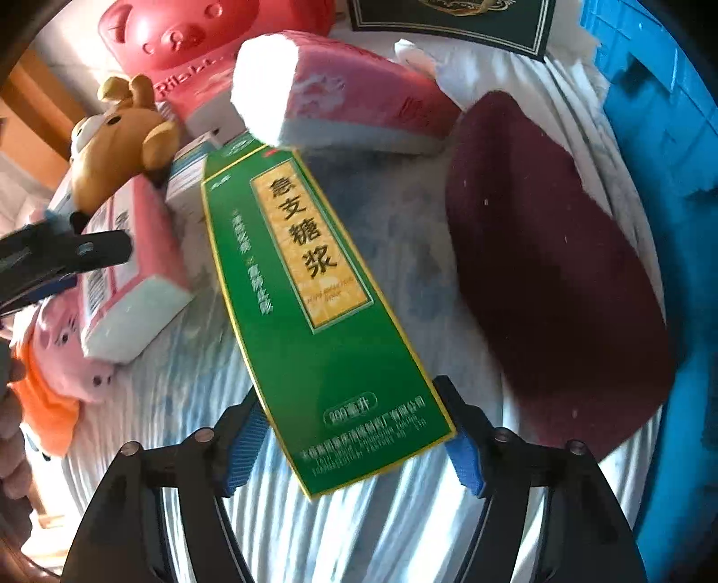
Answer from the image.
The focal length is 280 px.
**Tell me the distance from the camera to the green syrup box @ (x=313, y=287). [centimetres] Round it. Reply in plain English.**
10 cm, roughly.

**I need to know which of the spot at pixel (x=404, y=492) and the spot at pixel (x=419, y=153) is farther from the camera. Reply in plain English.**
The spot at pixel (x=419, y=153) is more distant.

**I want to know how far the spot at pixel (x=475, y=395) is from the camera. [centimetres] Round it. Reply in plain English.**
I'd estimate 12 cm.

